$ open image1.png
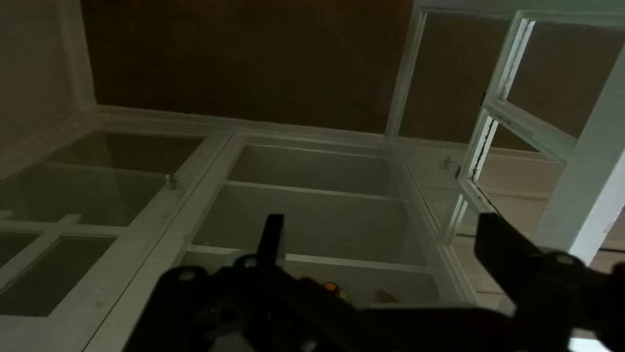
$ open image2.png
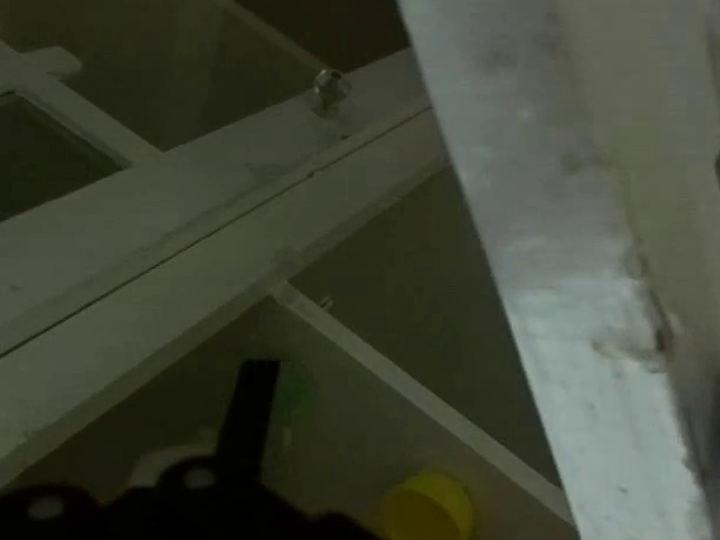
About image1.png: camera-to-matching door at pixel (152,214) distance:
70.6 centimeters
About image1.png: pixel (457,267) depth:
63.2 centimeters
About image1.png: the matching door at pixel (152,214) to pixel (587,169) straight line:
68.8 centimeters
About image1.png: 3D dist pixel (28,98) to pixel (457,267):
117.8 centimeters
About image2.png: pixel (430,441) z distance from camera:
55.2 centimeters
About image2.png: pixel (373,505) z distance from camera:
59.8 centimeters
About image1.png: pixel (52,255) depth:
60.0 centimeters
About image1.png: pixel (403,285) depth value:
70.9 centimeters
